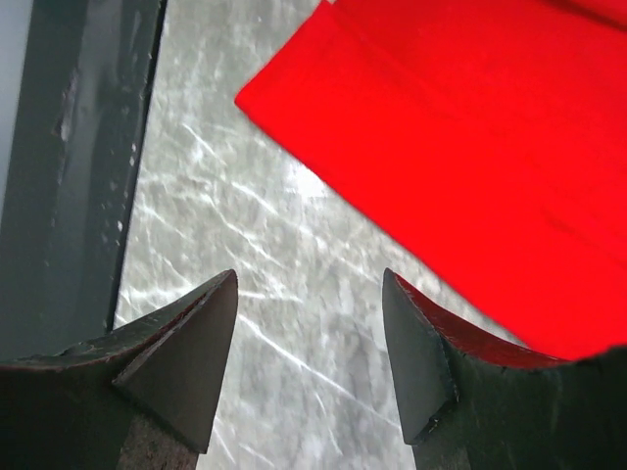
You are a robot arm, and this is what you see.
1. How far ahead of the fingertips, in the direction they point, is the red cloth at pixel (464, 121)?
13.3 centimeters
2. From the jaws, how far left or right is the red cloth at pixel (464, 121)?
9.7 centimeters to the right
